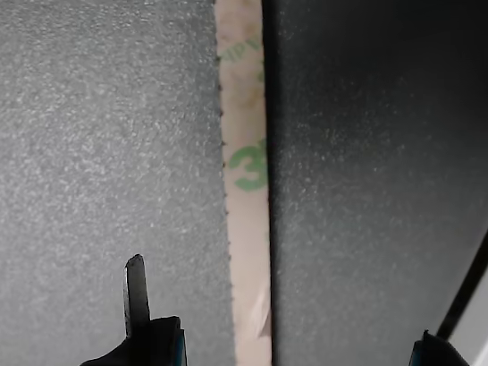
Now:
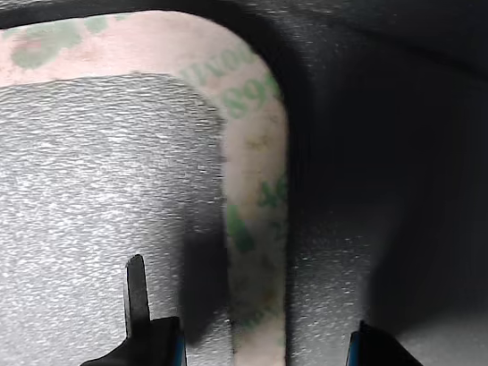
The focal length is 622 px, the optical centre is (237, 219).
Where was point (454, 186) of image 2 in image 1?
out of view
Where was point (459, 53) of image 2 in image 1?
out of view
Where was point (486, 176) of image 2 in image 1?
out of view
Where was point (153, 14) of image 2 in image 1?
out of view
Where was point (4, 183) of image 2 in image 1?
out of view
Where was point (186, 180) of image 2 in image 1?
out of view
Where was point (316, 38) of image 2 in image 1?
out of view
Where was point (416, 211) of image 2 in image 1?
out of view
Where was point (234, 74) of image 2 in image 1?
out of view
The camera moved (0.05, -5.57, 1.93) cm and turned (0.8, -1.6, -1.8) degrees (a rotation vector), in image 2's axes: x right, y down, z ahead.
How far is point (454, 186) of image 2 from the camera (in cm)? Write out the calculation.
Same point in image 1: out of view, so can't triangulate
Depth by eye ≈ 11.2 cm
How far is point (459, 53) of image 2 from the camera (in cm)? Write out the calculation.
Same point in image 1: out of view, so can't triangulate
Depth by eye ≈ 10.0 cm
